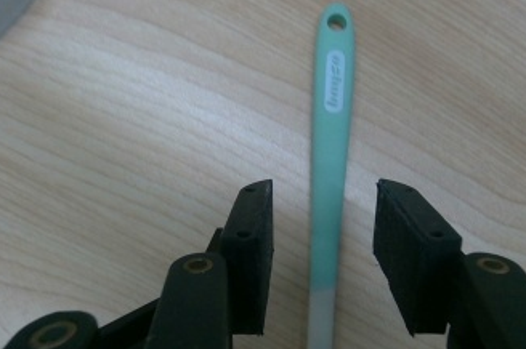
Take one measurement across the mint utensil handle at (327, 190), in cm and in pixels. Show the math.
Real span ~ 1.3 cm
Endpoints: (309, 189), (343, 191)
Apparent span = sqrt((343 - 309)**2 + (191 - 189)**2) = 34 px
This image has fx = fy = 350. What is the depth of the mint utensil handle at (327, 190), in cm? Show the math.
Distance = focal length * real span / apparent span = 350 * 1.3 / 34 = 13.4 cm
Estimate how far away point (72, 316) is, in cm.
5.7
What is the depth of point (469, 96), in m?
0.141
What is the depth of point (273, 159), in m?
0.136
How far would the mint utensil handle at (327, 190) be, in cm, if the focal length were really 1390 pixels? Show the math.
Distance = focal length * real span / apparent span = 1390 * 1.3 / 34 = 53.1 cm
